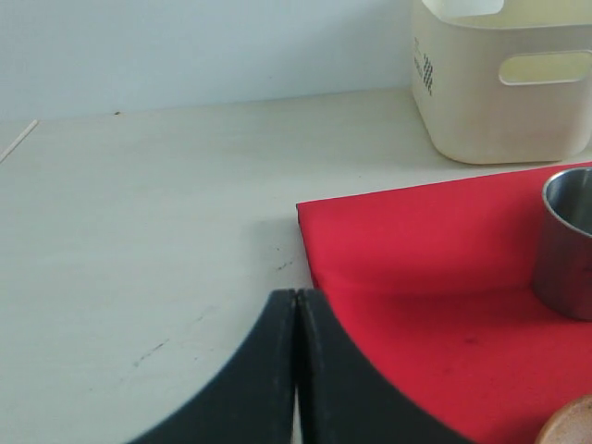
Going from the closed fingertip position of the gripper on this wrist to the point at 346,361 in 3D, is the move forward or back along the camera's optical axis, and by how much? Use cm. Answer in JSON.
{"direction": "back", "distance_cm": 3.8}

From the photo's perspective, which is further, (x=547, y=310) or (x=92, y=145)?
(x=92, y=145)

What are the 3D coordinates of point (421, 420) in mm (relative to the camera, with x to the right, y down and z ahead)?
(18, 30, 64)

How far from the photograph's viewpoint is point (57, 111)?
0.67 m

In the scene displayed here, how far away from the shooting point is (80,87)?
2.142 feet

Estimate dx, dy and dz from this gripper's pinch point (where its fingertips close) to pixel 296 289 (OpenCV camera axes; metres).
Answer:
(0.000, 0.037, 0.240)

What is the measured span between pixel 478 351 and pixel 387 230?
4.56 inches

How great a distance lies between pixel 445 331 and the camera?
0.31 metres

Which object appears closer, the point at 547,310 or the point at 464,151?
the point at 547,310

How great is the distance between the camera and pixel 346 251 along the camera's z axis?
36.4 cm

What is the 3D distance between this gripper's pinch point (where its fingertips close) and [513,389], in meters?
0.21

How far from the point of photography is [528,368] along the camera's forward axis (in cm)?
27.9

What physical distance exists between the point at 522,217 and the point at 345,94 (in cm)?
36.1

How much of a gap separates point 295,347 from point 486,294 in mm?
276

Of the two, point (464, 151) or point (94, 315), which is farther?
point (464, 151)

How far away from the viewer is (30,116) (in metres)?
0.68

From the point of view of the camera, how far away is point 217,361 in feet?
1.03

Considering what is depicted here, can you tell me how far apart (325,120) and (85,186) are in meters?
0.30

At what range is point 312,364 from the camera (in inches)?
3.19

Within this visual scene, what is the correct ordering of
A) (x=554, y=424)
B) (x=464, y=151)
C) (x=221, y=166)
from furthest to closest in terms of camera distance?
(x=221, y=166), (x=464, y=151), (x=554, y=424)

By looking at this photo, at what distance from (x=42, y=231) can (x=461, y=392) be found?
1.322 feet

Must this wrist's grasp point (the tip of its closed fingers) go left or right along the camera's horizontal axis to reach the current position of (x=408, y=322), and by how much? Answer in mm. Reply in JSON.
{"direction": "right", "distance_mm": 78}

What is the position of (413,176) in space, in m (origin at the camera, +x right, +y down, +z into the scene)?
(0.126, -0.027, 0.478)

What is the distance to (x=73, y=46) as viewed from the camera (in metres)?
0.62

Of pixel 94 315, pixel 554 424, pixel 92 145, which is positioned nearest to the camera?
pixel 554 424

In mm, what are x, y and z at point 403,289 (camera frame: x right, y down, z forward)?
(82, 66, 340)

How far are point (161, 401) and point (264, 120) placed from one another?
40.5cm
